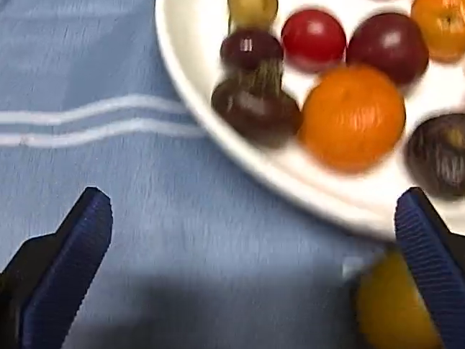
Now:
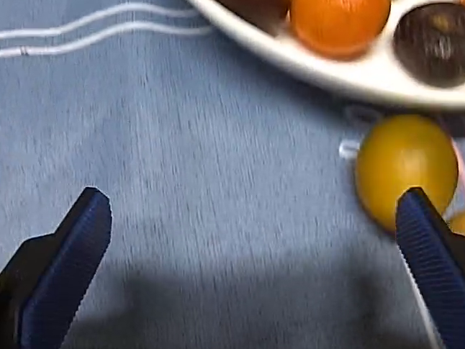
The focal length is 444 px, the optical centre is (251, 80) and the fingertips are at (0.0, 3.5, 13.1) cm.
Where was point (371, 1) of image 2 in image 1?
[385, 124]
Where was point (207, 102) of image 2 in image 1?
[212, 215]
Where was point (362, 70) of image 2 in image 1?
[371, 184]
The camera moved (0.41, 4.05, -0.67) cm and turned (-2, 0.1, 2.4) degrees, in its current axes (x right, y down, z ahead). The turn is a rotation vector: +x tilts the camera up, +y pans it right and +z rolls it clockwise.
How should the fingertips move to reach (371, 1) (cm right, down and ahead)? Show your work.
Match in image 1: (385, 124)
Lens distortion: small
Corrected for the turn = (385, 124) rotated by (2, -0.1, -2.4) degrees = (385, 103)
Disparity in y = 103 - 1 = 102 px
Pixels from centre = 103 - 80 = 23 px
Depth = (focal length · move down - pixels from centre · move ahead) / disparity = (444 · 4.05 - 23 · (-0.67)) / 102 = (1798.2 - (-15.41)) / 102 = 1813.61 / 102 = 17.8 cm
Right of the camera ≈ 5.0 cm
Down from the camera ≈ -3.3 cm
From the fingertips = (right, down, depth) - fingertips = (5.0, -3.3, 17.8) - (0.0, 3.5, 13.1) = (5.0, -6.8, 4.7) cm
Between the fingers? no
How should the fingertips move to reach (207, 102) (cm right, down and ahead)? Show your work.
Match in image 1: (212, 215)
Lens distortion: small
Corrected for the turn = (212, 215) rotated by (2, -0.1, -2.4) degrees = (217, 200)
Disparity in y = 200 - 102 = 98 px
Pixels from centre = 200 - 80 = 120 px
Depth = (focal length · move down - pixels from centre · move ahead) / disparity = (444 · 4.05 - 120 · (-0.67)) / 98 = (1798.2 - (-80.4)) / 98 = 1878.6 / 98 = 19.2 cm
Right of the camera = (x - centre x) · depth / focal length = (207 - 251) · 19.2 / 444 = -1.9 cm
Down from the camera = (y - centre y) · depth / focal length = (102 - 80) · 19.2 / 444 = 1.0 cm
From the fingertips = (right, down, depth) - fingertips = (-1.9, 1.0, 19.2) - (0.0, 3.5, 13.1) = (-1.9, -2.5, 6.1) cm
Between the fingers? no
